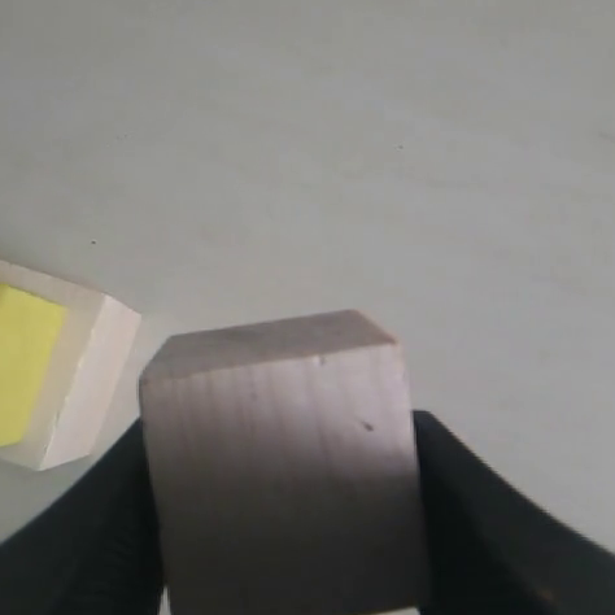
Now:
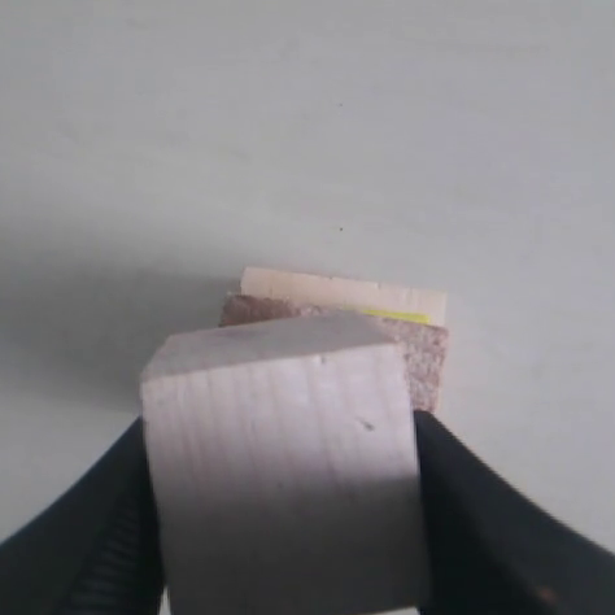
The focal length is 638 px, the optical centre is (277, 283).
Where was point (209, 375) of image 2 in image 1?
moved
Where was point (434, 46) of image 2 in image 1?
[214, 106]
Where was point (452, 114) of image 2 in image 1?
[216, 166]
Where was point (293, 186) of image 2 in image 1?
[66, 197]
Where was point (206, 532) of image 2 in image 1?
on the gripper
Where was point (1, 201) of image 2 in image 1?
out of view
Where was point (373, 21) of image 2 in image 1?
[168, 74]
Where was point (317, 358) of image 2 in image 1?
moved
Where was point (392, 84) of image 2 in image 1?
[172, 130]
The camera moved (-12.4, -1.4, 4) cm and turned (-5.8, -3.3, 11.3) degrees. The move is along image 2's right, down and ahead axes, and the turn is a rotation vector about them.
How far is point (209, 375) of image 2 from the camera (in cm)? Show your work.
Same point in image 1: it moved, so can't triangulate
Depth by eye ≈ 9.3 cm
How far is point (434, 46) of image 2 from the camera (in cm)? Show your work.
Same point in image 1: (214, 106)
Lens distortion: small
Without the rotation = (214, 106) rotated by (5.8, 3.3, -11.3) degrees = (208, 49)
Shift in x = 208 − 434 = -226 px
Pixels from centre = 208 − 277 = -69 px
Depth = (focal length × move right − pixels from centre × move ahead) ÷ shift = (638 × (-12.4) − (-69) × 4) ÷ (-226) = (-7911.2 − (-276)) ÷ (-226) = -7635.2 ÷ (-226) = 33.8 cm
